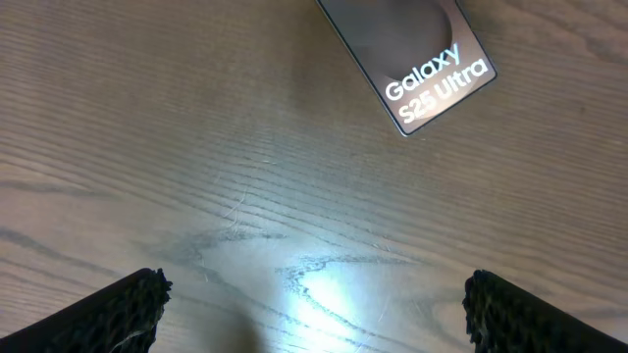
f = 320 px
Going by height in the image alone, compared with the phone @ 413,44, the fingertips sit lower.
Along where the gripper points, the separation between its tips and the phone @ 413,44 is 17 cm.
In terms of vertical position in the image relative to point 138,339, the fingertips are further up.
